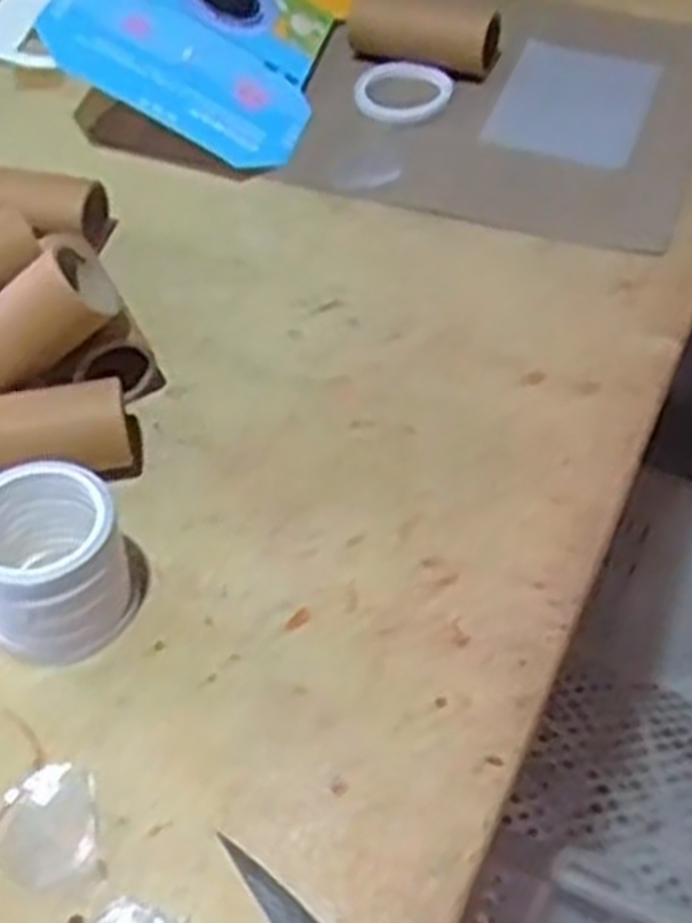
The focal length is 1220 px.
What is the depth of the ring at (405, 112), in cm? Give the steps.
Opposite edges: (353, 91), (453, 91)
Physical size: about 5.0 cm
Size in pixels = 453 - 353 = 100 px
Distance from the camera = focal length * physical size / size in pixels = 1220 * 5.0 / 100 = 61.0 cm
